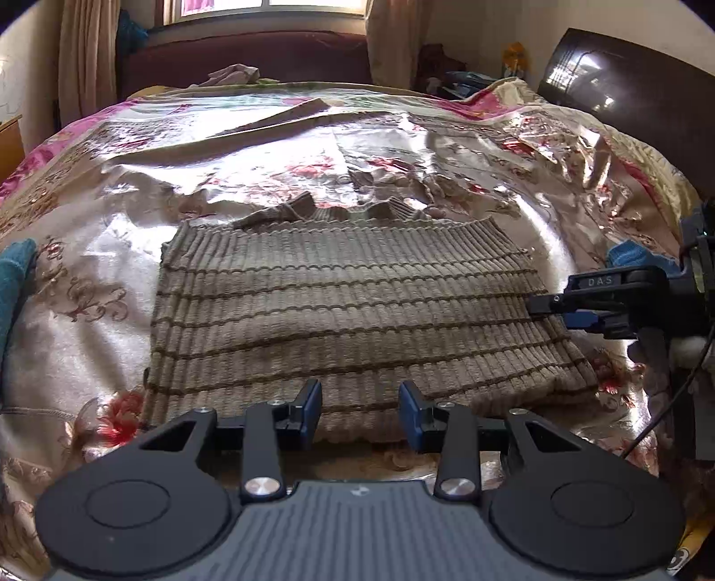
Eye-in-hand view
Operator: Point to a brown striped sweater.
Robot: x=349, y=308
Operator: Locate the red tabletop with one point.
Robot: I can't spot any red tabletop.
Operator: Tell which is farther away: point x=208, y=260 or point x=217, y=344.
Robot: My answer is point x=208, y=260.
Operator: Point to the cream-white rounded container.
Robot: I don't see a cream-white rounded container.
